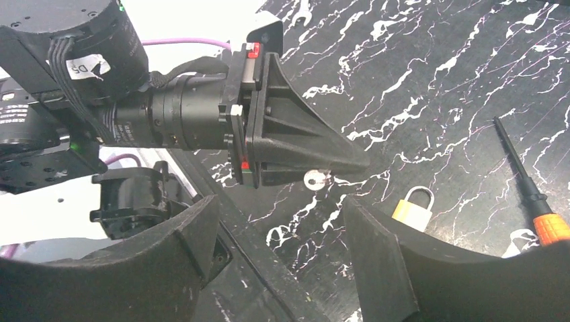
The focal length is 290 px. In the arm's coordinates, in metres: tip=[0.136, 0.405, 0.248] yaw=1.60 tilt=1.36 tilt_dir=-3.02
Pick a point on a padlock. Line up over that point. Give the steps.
Padlock: pixel (412, 215)
Spot straight below the gripper: (353, 259)
Offset right in the picture ≈ 0.073 m
Offset up in the picture ≈ 0.041 m
Picture right, in the arm's axes = (cos(yaw), sin(yaw)) = (cos(1.60), sin(1.60)) = (-0.029, 1.000)
Picture up, in the arm's axes = (-sin(yaw), cos(yaw)) = (-1.000, -0.029)
Move = offset right × picture right + offset up × picture up = 0.073 × (-0.029, 1.000) + 0.041 × (-1.000, -0.029) = (-0.043, 0.072) m
Target = tip + move = (0.136, 0.405) + (-0.043, 0.072) = (0.093, 0.477) m
Length of the move = √((-0.043)² + 0.072²) = 0.084 m
Lined up already (within 0.02 m)? 0.084 ≥ 0.02, so no
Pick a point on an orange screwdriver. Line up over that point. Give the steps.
Orange screwdriver: pixel (551, 227)
Spot straight below the gripper: (353, 259)
Offset right in the picture ≈ 0.188 m
Offset up in the picture ≈ 0.014 m
Picture right, in the arm's axes = (cos(yaw), sin(yaw)) = (cos(1.60), sin(1.60)) = (-0.029, 1.000)
Picture up, in the arm's axes = (-sin(yaw), cos(yaw)) = (-1.000, -0.029)
Move = offset right × picture right + offset up × picture up = 0.188 × (-0.029, 1.000) + 0.014 × (-1.000, -0.029) = (-0.019, 0.188) m
Target = tip + move = (0.136, 0.405) + (-0.019, 0.188) = (0.117, 0.593) m
Length of the move = √((-0.019)² + 0.188²) = 0.189 m
Lined up already (within 0.02 m)? 0.189 ≥ 0.02, so no
